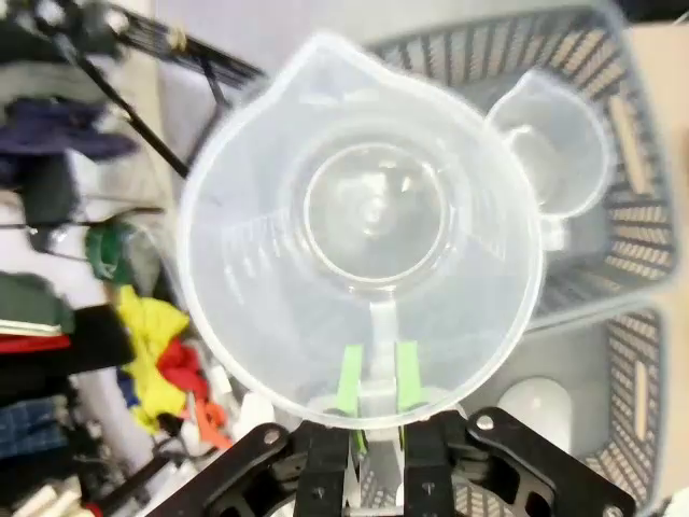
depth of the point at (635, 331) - 0.27 meters
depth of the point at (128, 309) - 1.30 meters
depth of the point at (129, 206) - 1.45 meters
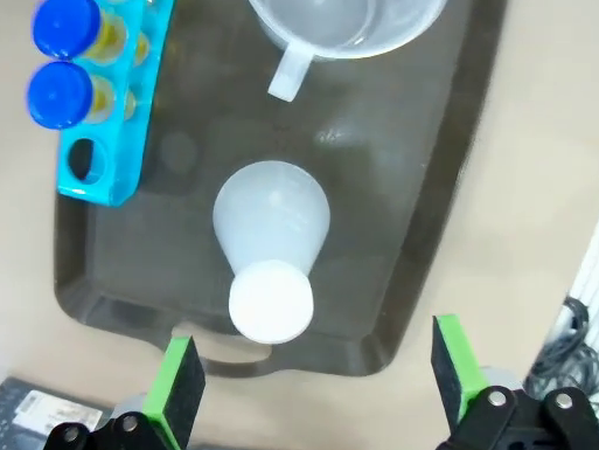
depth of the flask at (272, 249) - 0.20 meters
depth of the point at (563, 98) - 0.30 meters
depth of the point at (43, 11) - 0.15 meters
